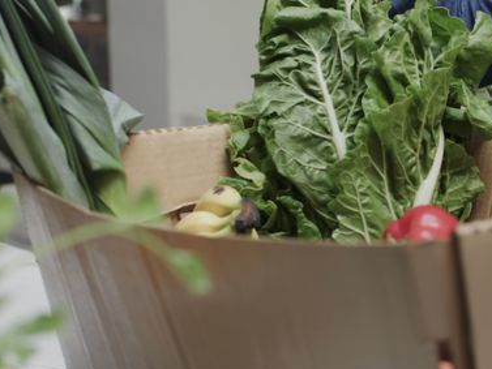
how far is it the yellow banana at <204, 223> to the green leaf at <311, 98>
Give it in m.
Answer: 0.24
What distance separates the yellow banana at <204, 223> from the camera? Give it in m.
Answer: 1.37
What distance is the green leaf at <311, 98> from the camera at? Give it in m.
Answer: 1.53
